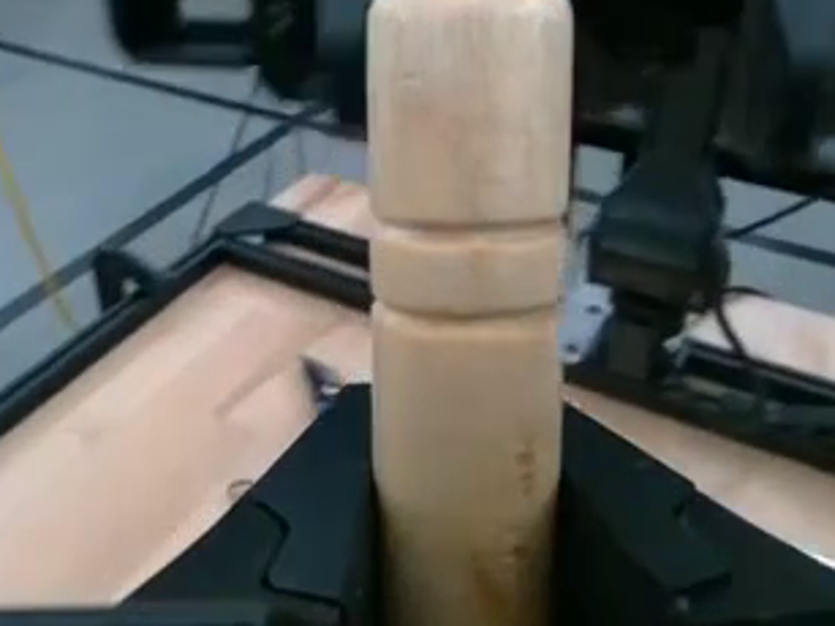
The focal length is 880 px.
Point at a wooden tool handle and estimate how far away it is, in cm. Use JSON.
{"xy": [469, 170], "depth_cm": 7.6}
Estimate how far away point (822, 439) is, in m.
0.59
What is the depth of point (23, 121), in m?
3.29
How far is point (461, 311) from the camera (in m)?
0.08
